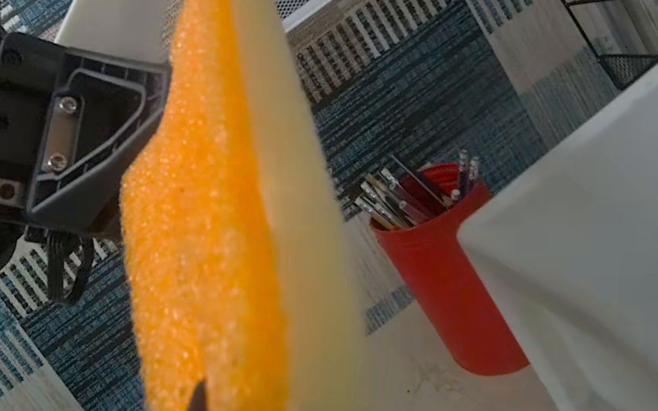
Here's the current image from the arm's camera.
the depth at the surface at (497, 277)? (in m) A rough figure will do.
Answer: 0.22 meters
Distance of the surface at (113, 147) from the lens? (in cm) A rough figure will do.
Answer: 18 centimeters
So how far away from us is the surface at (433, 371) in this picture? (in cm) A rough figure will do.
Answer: 59 centimeters
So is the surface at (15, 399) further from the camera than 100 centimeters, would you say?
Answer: nope
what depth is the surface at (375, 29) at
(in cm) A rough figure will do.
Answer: 66 centimeters
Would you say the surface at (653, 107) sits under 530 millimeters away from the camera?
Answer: yep
